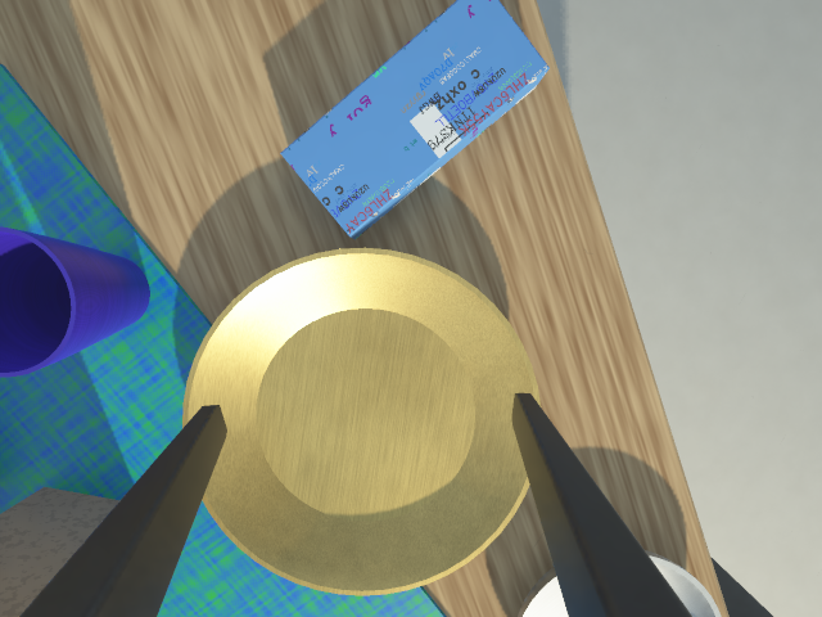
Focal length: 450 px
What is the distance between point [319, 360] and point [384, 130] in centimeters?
10.5 centimeters.
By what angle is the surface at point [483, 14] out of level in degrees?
0°.
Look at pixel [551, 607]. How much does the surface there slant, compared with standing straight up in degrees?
90°.
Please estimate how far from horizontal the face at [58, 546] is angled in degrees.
90°.
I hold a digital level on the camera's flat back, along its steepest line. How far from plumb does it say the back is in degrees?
84°.
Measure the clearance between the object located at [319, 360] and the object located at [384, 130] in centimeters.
0.5 centimeters.
